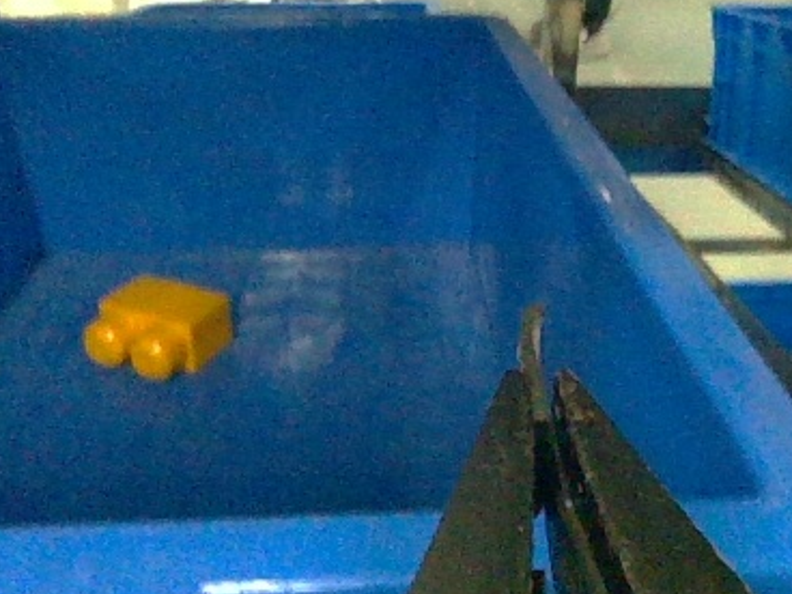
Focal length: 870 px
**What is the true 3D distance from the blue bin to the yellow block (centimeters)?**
Around 38.0 cm

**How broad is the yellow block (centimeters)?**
Around 7.2 cm

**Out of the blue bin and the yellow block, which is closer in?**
The blue bin

